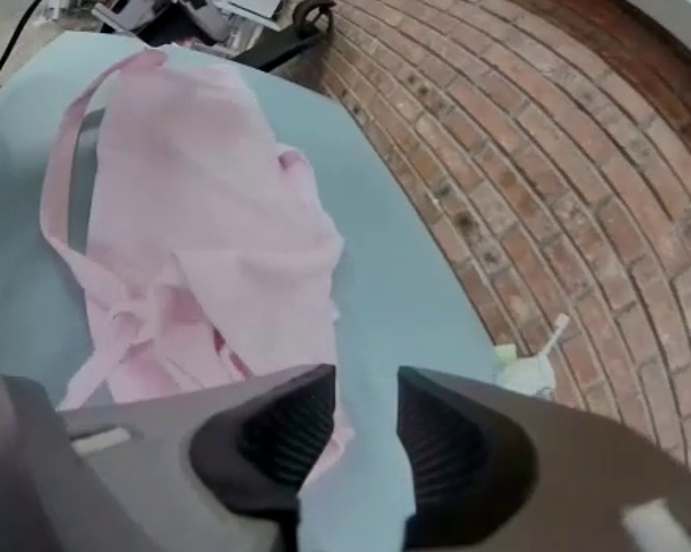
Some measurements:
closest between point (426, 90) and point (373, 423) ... Point (373, 423).
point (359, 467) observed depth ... 7.5 inches.
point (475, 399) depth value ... 2.8 inches.
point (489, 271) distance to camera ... 17.3 inches.
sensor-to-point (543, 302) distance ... 14.5 inches.
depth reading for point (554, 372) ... 14.1 inches.
